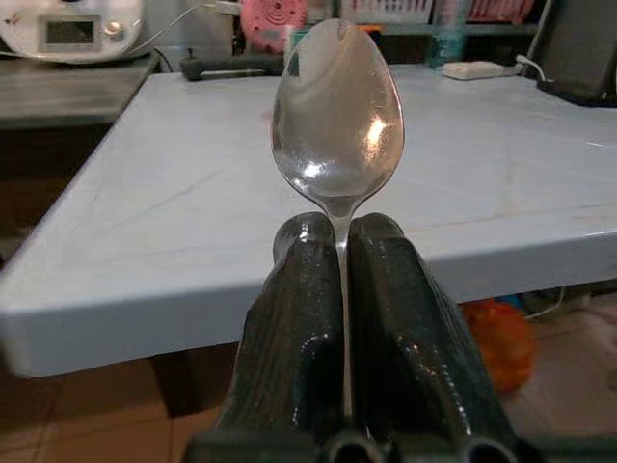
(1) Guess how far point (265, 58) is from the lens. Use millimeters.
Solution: approximately 769 millimeters
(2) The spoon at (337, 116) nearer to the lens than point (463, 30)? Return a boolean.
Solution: true
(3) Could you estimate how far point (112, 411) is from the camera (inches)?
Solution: approximately 36.9 inches
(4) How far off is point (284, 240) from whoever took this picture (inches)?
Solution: approximately 3.7 inches
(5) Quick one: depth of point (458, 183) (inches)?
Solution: approximately 12.7 inches
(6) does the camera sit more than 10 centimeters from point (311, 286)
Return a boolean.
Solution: false
